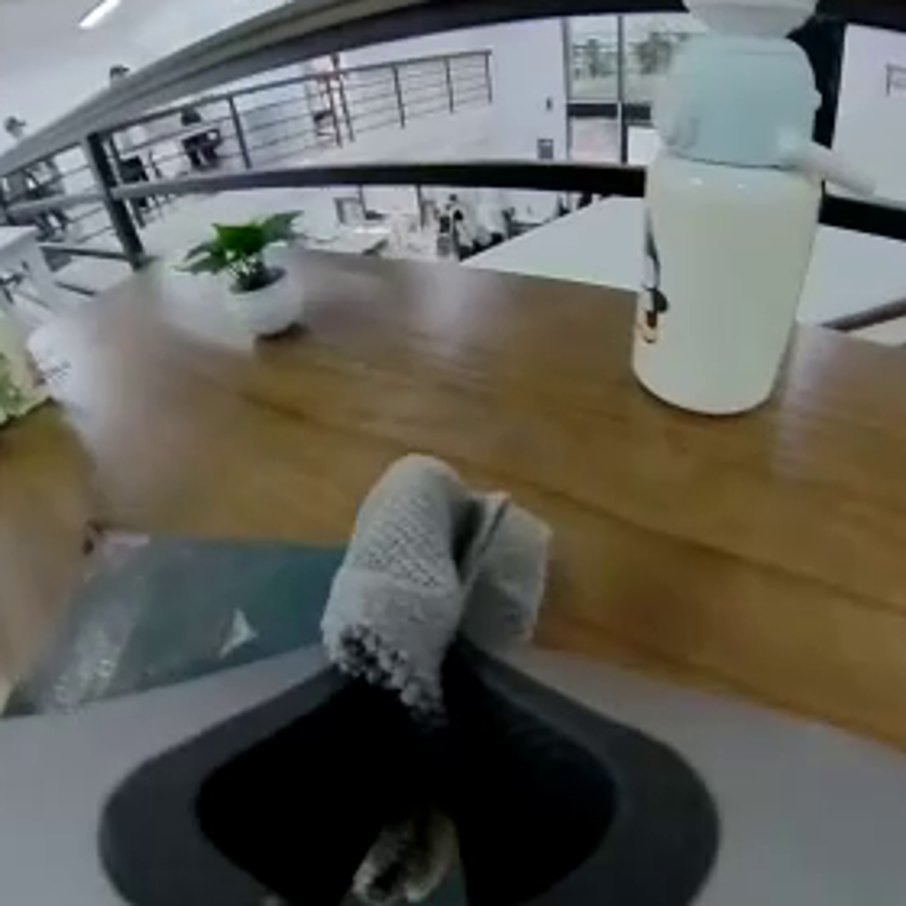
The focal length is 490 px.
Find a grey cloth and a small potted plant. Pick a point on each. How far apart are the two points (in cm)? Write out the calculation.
Grey cloth: at (441, 561), depth: about 10.3 cm
Small potted plant: at (260, 286), depth: about 38.2 cm
Gap across the image: about 18.2 cm
Depth gap = 38.2 - 10.3 = 27.9 cm
Straight-line distance = sqrt(gap across the image^2 + depth gap^2) = sqrt(18.2^2 + 27.9^2) = 33.3 cm
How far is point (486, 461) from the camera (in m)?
0.245
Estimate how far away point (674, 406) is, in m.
0.252
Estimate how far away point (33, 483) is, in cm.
28.8
